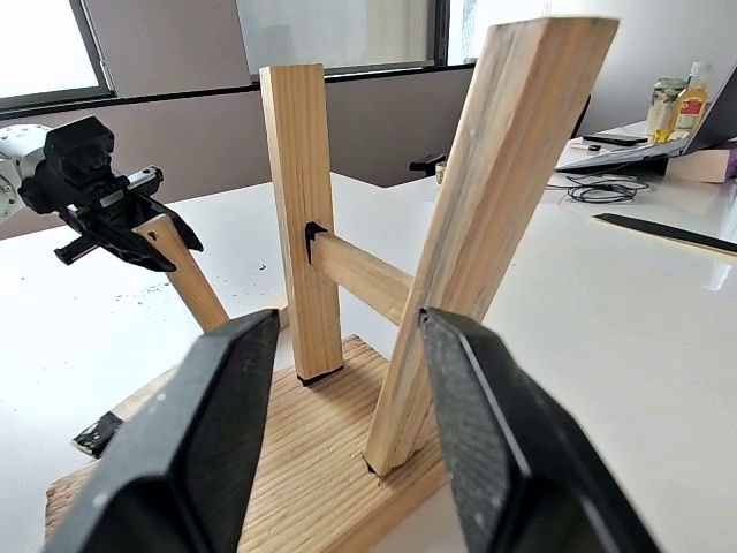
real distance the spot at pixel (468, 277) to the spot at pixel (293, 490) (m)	0.157
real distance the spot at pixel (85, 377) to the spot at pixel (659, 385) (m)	0.485
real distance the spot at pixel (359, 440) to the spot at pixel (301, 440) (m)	0.038
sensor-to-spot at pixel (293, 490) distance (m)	0.199
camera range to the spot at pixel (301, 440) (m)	0.225
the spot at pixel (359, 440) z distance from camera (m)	0.223
